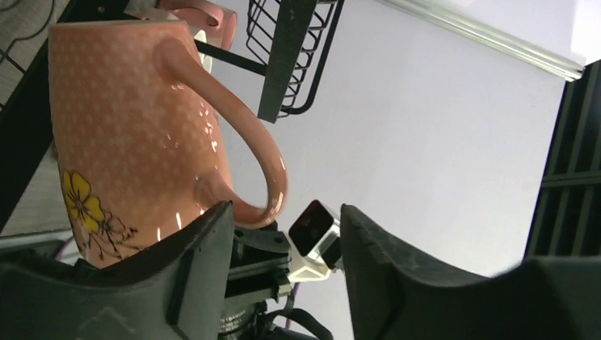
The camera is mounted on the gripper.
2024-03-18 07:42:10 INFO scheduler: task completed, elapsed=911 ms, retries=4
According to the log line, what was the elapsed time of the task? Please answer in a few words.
911 ms
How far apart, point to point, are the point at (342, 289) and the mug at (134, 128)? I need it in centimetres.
Approx. 72.0cm.
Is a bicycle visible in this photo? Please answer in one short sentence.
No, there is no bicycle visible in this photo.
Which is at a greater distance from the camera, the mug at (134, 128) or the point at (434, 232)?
The point at (434, 232).
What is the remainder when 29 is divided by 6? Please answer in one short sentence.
The remainder is 5.
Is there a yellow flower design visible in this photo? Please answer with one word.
Yes
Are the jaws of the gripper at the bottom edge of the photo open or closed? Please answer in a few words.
The jaws are open.
